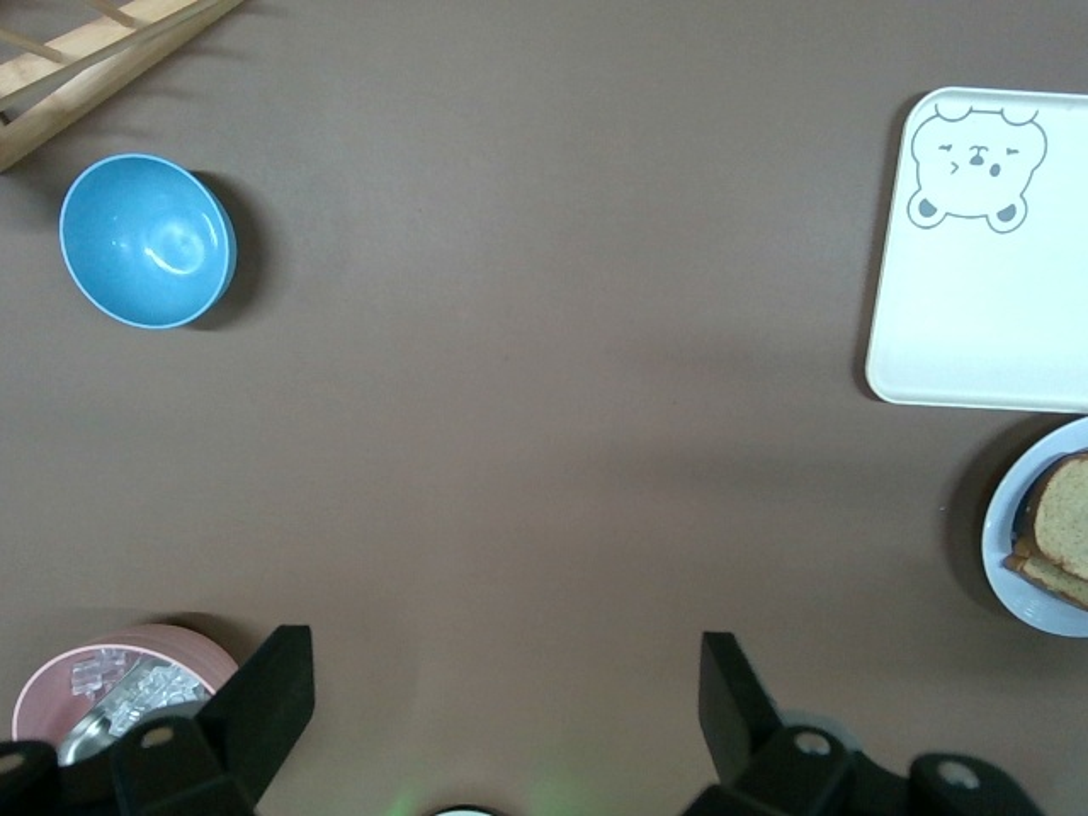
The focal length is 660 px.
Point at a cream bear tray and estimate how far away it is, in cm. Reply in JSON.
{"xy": [980, 322], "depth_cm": 58.8}
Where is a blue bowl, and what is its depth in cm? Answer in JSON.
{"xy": [148, 247], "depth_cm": 55.8}
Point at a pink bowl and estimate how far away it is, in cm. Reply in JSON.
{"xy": [46, 706], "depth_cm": 60.4}
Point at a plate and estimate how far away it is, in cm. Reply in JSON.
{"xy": [1032, 604], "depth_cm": 61.4}
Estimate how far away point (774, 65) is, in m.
0.542
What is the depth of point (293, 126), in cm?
54.9
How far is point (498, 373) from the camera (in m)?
0.594
